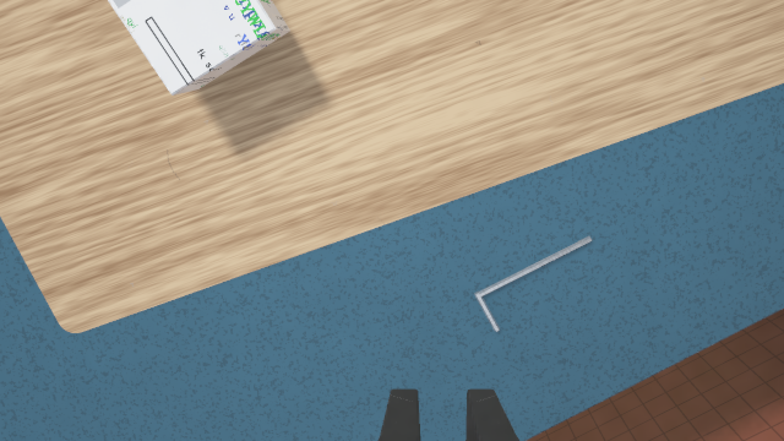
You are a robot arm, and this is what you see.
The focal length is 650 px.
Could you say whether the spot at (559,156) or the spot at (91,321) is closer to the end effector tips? the spot at (559,156)
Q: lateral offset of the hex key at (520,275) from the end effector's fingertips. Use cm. right 5.2 cm
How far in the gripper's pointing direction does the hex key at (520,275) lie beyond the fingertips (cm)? 18.0 cm
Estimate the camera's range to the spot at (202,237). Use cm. 33.2 cm
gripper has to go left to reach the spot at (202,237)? yes
